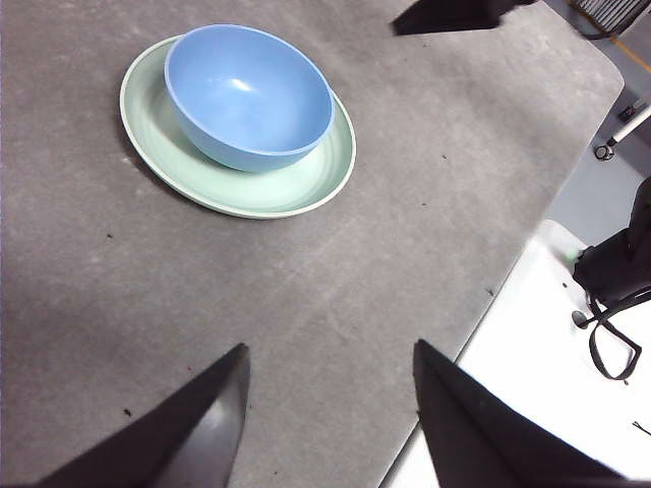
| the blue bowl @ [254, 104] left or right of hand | left |
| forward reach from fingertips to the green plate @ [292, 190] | 29.0 cm |
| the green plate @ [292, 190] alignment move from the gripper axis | 3.7 cm left and 2.6 cm down |
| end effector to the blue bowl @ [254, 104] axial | 34.6 cm |
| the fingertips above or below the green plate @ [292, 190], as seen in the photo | below |
